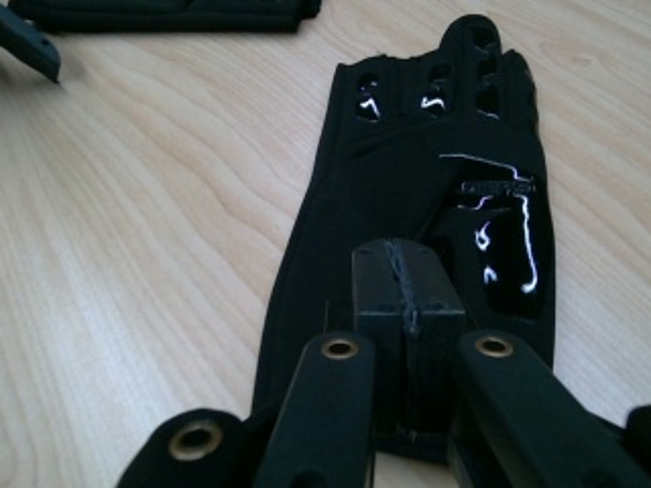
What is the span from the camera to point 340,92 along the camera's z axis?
0.718ft

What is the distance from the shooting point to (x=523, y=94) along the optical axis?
0.208 meters

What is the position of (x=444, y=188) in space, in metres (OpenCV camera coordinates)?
(0.049, -0.023, 0.177)

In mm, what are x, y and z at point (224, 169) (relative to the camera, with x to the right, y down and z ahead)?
(-46, -35, 209)

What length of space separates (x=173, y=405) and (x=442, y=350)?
0.117 metres

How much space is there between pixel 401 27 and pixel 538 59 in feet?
0.257

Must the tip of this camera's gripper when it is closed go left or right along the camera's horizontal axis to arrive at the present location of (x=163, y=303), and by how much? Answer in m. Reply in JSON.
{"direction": "left", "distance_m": 0.079}

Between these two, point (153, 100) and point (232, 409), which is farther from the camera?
point (153, 100)

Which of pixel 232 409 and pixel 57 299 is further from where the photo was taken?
pixel 57 299

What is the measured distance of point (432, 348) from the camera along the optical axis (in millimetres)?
73

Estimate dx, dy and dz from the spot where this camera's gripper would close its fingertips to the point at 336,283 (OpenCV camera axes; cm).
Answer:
(-1.2, 0.8, 5.4)

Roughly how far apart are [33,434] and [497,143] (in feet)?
0.678

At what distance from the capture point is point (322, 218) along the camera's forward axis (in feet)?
0.595

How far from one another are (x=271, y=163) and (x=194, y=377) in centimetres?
10.0

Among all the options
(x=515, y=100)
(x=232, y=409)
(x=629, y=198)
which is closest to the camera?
(x=232, y=409)

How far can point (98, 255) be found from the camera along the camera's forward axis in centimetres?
19.1

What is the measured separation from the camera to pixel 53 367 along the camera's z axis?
16.8 centimetres

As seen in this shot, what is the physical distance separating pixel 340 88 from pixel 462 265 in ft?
0.372

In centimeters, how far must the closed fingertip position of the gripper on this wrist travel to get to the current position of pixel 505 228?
7.7

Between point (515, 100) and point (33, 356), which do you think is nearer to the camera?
point (33, 356)

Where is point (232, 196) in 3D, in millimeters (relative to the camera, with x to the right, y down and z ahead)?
(-41, -21, 201)

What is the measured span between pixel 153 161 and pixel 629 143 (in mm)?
224

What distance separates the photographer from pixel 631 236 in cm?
17.1

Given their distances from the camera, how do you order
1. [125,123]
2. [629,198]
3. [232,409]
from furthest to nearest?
[125,123]
[629,198]
[232,409]

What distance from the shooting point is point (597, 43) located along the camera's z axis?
9.12 inches

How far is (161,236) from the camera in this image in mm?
192

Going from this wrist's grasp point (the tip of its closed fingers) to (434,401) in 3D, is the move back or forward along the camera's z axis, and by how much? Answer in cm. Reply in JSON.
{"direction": "back", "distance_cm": 3.8}
